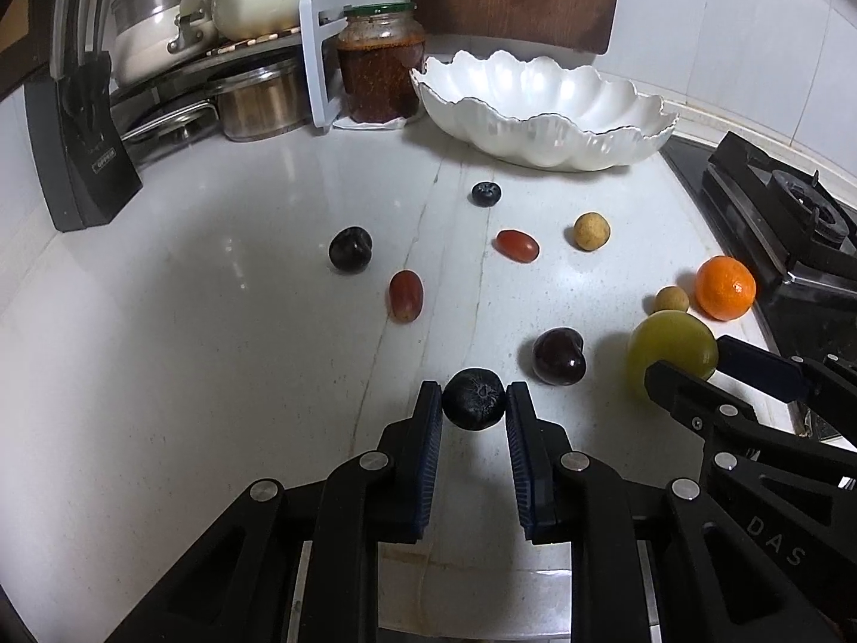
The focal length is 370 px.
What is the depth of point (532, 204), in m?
0.283
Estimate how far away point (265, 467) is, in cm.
13.6
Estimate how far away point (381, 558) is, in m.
0.116
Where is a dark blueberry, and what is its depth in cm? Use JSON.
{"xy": [472, 398], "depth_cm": 11.6}
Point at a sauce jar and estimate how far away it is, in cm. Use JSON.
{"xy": [379, 45], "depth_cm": 30.7}
